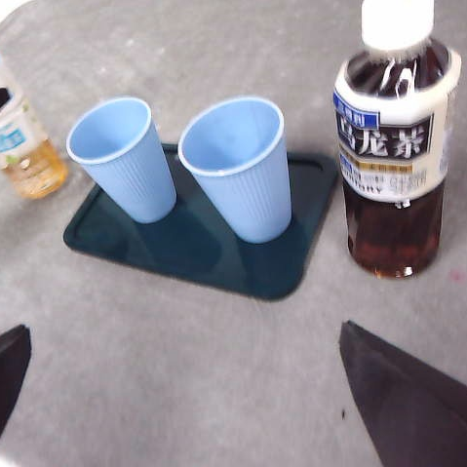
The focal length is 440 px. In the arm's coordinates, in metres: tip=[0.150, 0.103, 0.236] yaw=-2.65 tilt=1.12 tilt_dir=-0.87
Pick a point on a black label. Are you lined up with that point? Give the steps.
Black label: at (396, 144)
Where the gripper would land if it went straight down: below the image
Gap right in the image ≈ 0.087 m
Gap up in the image ≈ 0.128 m
Image right, in the arm's axes = (cos(yaw), sin(yaw)) = (cos(-2.65), sin(-2.65)) = (-0.882, -0.472)
Image up, in the arm's axes = (-sin(yaw), cos(yaw)) = (0.472, -0.882)
Move = gap right * image right + gap up * image up = 0.087 * (-0.882, -0.472) + 0.128 * (0.472, -0.882) = (-0.016, -0.154) m
Goal = tip + move = (0.150, 0.103) + (-0.016, -0.154) = (0.134, -0.051) m
Distance to move = sqrt((-0.016)^2 + (-0.154)^2) = 0.155 m
Lined up (within 0.02 m)? 0.155 >= 0.02, so no
